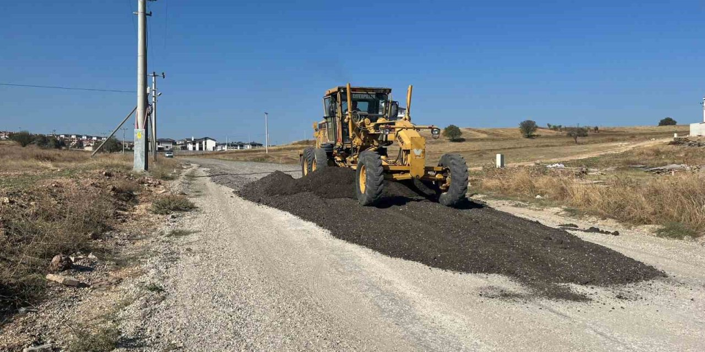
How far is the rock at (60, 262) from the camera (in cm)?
626.2
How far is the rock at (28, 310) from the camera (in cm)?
488.3
